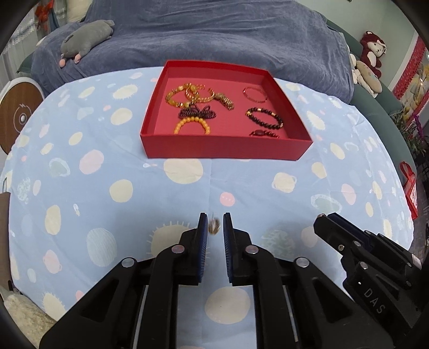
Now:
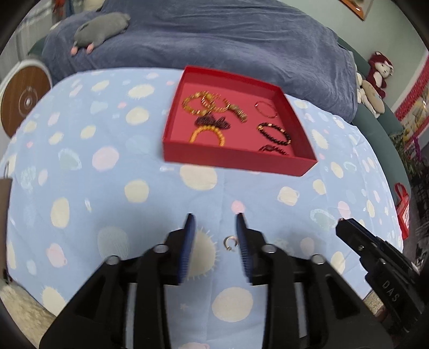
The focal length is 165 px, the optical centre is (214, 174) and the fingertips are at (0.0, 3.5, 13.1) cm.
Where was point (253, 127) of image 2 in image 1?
[242, 113]
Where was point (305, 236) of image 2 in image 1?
[306, 226]
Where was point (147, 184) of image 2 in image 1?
[130, 182]
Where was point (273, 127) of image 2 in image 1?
[263, 111]
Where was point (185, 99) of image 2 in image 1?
[169, 93]
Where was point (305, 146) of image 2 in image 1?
[299, 127]
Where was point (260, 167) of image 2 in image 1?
[250, 153]
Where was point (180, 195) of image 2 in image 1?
[165, 190]
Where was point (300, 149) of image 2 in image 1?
[293, 131]
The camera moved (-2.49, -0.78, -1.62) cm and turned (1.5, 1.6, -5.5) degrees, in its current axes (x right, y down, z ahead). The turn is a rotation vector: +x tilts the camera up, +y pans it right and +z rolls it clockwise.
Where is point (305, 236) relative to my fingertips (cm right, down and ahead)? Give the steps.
Same point in image 1: (306, 226)
Lens distortion: too large to triangulate
Depth by eye: about 21.5 cm
Right of the camera: about 14.0 cm
Down from the camera: about 9.6 cm
Offset = (right, down, depth) - fingertips = (14.0, 9.6, 21.5) - (0.0, 3.5, 13.1) = (14.0, 6.1, 8.4) cm
Between the fingers? no
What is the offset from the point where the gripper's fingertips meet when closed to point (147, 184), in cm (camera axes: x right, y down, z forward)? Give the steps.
Same point in image 1: (130, 182)
Lens distortion: too large to triangulate
Depth by eye: about 21.0 cm
Right of the camera: about -9.2 cm
Down from the camera: about 1.3 cm
Offset = (right, down, depth) - fingertips = (-9.2, 1.3, 21.0) - (0.0, 3.5, 13.1) = (-9.2, -2.2, 7.9) cm
Between the fingers? no
